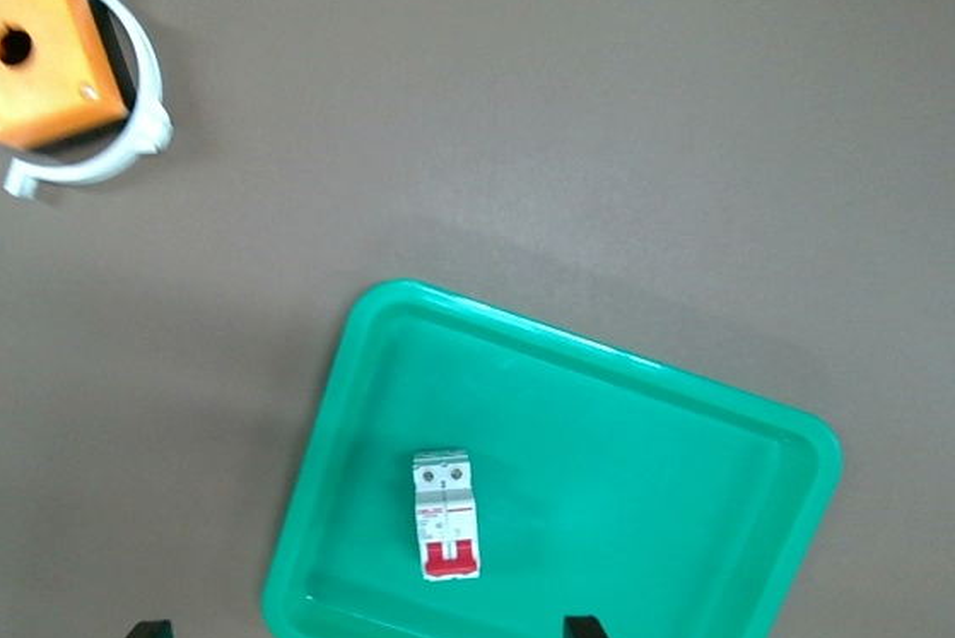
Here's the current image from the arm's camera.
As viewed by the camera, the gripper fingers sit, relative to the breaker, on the left.
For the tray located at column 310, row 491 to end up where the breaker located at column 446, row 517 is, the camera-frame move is 9 centimetres to the right, 1 centimetre down and 4 centimetres back.
